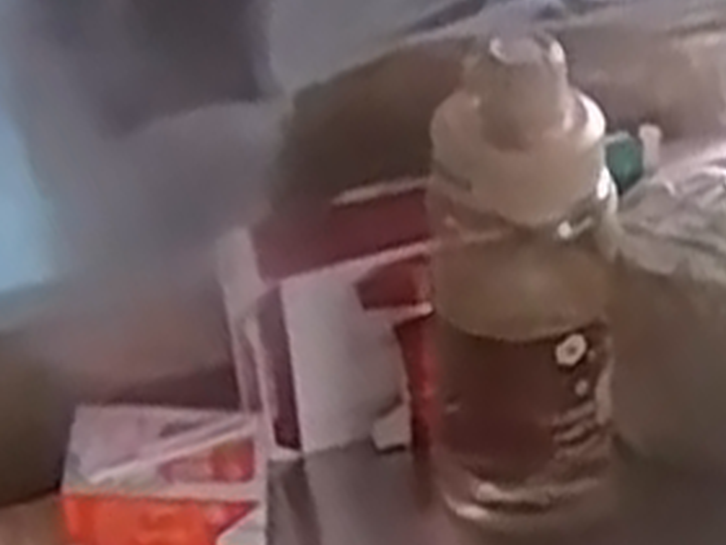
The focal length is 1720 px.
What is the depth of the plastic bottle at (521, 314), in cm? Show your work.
Opposite edges: (524, 37), (521, 531)
True size ≈ 20.6 cm
Size in pixels = √((524 - 521)² + (531 - 37)²) = 494 px
Distance from the camera = focal length · true size / size in pixels = 1720 · 20.6 / 494 = 71.7 cm
